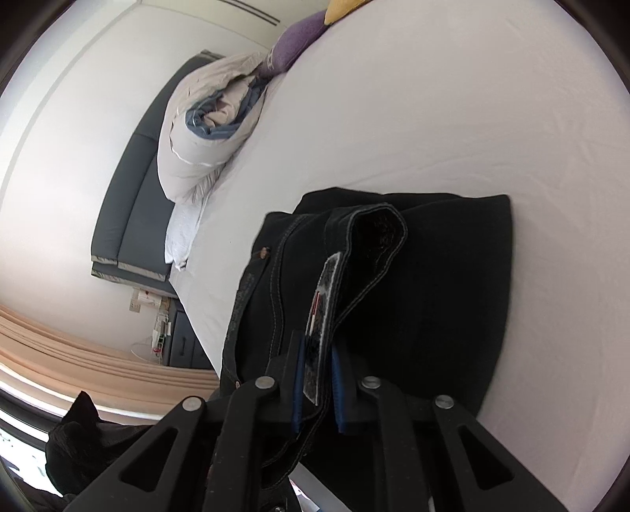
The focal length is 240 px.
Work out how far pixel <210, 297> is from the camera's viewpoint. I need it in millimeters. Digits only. 537
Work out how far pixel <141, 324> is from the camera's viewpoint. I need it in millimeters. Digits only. 1304
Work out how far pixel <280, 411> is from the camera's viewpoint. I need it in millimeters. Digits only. 75
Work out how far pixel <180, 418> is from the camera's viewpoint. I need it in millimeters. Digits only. 61
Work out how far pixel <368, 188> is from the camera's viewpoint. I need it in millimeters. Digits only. 220
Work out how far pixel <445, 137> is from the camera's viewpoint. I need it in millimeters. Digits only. 162
